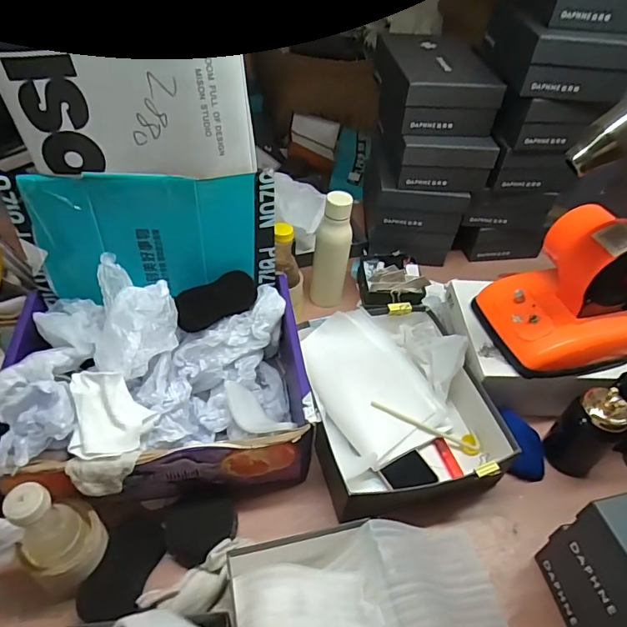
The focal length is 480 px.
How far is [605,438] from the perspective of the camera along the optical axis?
27.59 inches

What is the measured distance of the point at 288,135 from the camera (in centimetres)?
257.5

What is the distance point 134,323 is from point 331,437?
34.3 centimetres

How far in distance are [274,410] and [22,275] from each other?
0.477m

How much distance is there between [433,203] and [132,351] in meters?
0.652

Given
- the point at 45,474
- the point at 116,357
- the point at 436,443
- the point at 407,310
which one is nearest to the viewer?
the point at 45,474

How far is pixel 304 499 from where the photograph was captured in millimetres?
745

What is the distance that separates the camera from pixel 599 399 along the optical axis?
2.224 ft

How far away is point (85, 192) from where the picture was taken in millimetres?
646

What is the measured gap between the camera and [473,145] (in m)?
0.912

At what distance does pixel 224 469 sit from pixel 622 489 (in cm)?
61.4

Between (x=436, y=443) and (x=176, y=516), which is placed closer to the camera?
(x=176, y=516)

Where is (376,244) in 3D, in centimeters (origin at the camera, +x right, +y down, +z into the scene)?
(13.8, -15.1, 106.0)

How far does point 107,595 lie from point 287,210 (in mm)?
709

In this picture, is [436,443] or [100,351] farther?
[436,443]

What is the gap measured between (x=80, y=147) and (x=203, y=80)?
182 mm

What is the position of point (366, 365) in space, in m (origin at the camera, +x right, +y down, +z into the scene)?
(0.085, 0.083, 0.772)

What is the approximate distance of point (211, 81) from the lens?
0.569m

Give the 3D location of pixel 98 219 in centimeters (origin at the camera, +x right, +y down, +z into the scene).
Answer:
(-29.9, -13.1, 67.4)

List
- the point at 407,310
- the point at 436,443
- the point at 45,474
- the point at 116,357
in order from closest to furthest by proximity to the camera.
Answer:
the point at 45,474 < the point at 116,357 < the point at 436,443 < the point at 407,310

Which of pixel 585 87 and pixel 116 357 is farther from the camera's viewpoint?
pixel 585 87

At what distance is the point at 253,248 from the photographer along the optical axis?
2.440 ft

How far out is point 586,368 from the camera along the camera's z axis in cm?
76.4
